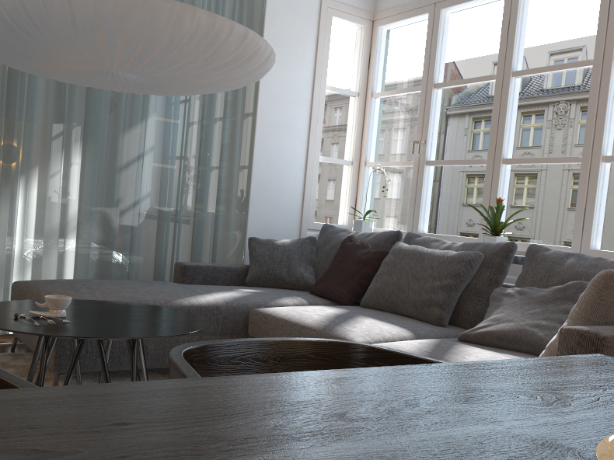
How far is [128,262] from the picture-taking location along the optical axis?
4475mm

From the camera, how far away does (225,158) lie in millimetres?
4805

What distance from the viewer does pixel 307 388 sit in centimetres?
89

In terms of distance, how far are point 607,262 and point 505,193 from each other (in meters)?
35.4

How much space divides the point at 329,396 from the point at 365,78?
4787 millimetres

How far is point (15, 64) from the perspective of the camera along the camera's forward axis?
3.13 meters

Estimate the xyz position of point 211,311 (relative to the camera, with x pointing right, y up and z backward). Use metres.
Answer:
(-0.49, -0.42, -3.55)

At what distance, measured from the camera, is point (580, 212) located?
147 inches

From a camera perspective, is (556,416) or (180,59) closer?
(556,416)

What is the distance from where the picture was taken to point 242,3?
15.8ft

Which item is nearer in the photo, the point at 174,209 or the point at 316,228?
the point at 174,209

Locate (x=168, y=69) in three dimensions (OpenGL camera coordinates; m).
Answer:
(-0.57, 0.66, -2.90)

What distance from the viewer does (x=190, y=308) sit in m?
3.50

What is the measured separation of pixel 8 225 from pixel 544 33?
2746 cm

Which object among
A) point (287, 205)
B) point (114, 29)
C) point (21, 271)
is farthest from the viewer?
point (287, 205)

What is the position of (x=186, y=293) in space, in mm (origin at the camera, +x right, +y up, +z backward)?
(-650, -345, -3737)

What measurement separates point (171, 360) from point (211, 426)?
0.36 m

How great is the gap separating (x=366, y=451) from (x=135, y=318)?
6.71ft

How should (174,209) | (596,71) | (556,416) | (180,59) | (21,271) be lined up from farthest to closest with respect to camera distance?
(174,209) → (21,271) → (596,71) → (180,59) → (556,416)

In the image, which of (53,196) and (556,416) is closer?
(556,416)

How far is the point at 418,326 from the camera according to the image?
3.26m

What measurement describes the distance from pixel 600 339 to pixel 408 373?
3.74 feet

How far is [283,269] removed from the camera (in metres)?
4.42
